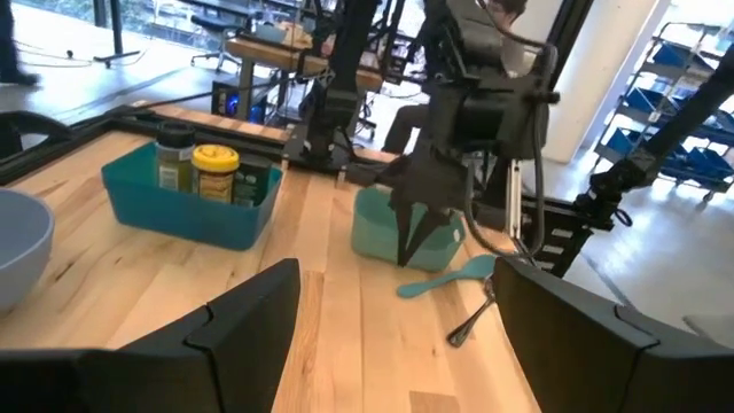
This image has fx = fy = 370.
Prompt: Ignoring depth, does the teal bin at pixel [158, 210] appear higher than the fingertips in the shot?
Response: Yes.

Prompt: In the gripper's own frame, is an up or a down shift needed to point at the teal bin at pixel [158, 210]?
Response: Down.

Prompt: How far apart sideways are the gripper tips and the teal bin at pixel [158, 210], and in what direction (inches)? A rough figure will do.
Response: Left: 10 inches.

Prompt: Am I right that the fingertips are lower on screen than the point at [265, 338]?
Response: No.

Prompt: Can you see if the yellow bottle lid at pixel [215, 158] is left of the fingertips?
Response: Yes.

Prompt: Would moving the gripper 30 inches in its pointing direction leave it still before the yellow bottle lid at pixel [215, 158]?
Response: No.

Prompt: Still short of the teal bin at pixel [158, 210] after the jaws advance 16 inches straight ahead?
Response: No.

